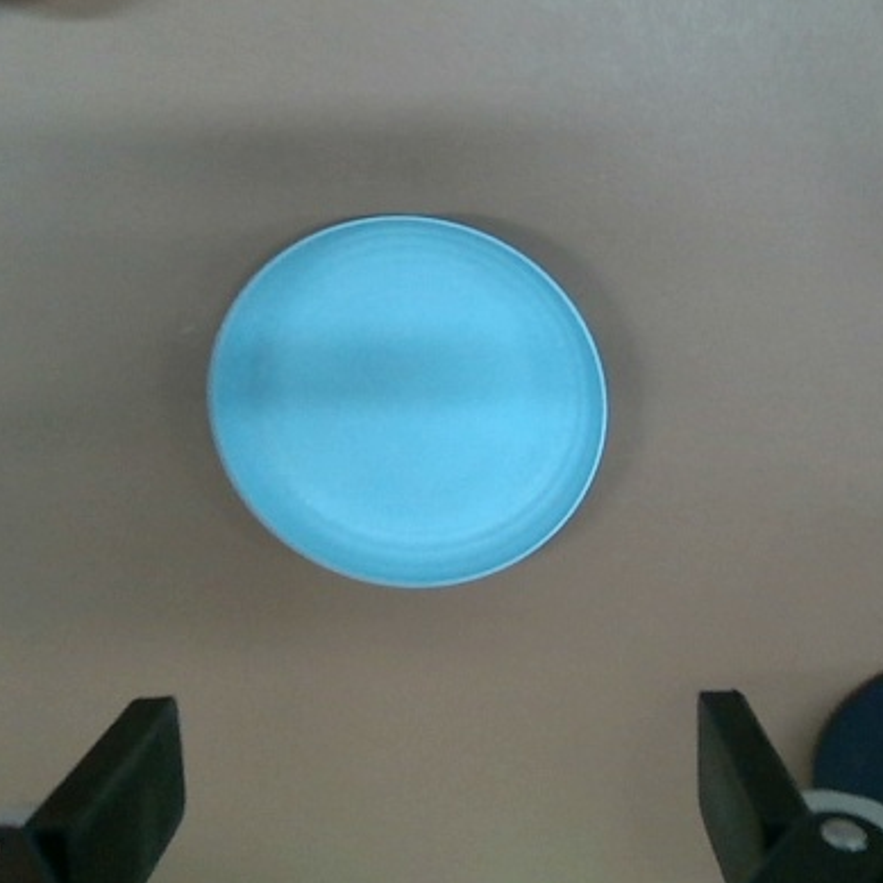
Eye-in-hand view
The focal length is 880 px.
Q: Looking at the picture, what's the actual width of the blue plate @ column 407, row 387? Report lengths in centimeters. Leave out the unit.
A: 20.2
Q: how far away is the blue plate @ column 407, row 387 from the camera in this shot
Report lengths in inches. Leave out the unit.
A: 18.1
